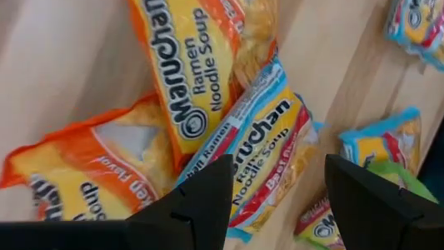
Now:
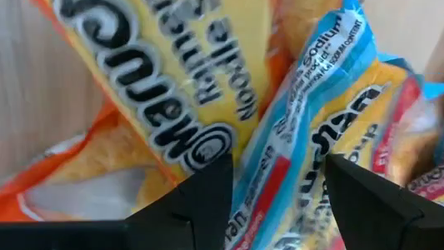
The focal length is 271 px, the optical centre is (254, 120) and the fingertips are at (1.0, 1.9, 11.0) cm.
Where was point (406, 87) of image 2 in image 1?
[302, 110]
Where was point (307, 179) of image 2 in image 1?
[244, 145]
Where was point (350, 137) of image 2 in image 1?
[274, 131]
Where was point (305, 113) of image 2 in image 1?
[253, 108]
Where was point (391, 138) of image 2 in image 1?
[293, 142]
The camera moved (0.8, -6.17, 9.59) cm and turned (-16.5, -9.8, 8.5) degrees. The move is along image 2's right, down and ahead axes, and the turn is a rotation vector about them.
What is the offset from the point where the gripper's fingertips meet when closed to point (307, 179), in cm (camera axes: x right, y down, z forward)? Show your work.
In image 1: (244, 145)
Lens distortion: small
Without the rotation = (244, 145) rotated by (16.5, 9.8, -8.5) degrees = (289, 64)
Parallax in y = 64 - 179 = -115 px
Pixels from centre = 64 - 120 = -56 px
Depth = (focal length * move down - pixels from centre * move ahead) / parallax = (271 * (-6.17) - (-56) * 9.59) / (-115) = (-1672.07 - (-537.04)) / (-115) = -1135.03 / (-115) = 9.9 cm
Right of the camera = (x - centre x) * depth / focal length = (307 - 254) * 9.9 / 271 = 1.9 cm
Down from the camera = (y - centre y) * depth / focal length = (179 - 120) * 9.9 / 271 = 2.2 cm
From the fingertips = (right, down, depth) - fingertips = (1.9, 2.2, 9.9) - (1.0, 1.9, 11.0) = (0.9, 0.3, -1.1) cm
Between the fingers? yes
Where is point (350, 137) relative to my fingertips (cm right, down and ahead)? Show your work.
In image 1: (274, 131)
Lens distortion: small
Without the rotation = (274, 131) rotated by (16.5, 9.8, -8.5) degrees = (319, 44)
Parallax in y = 44 - 137 = -93 px
Pixels from centre = 44 - 120 = -76 px
Depth = (focal length * move down - pixels from centre * move ahead) / parallax = (271 * (-6.17) - (-76) * 9.59) / (-93) = (-1672.07 - (-728.84)) / (-93) = -943.23 / (-93) = 10.1 cm
Right of the camera = (x - centre x) * depth / focal length = (350 - 254) * 10.1 / 271 = 3.6 cm
Down from the camera = (y - centre y) * depth / focal length = (137 - 120) * 10.1 / 271 = 0.6 cm
From the fingertips = (right, down, depth) - fingertips = (3.6, 0.6, 10.1) - (1.0, 1.9, 11.0) = (2.6, -1.3, -0.9) cm
Between the fingers? maybe
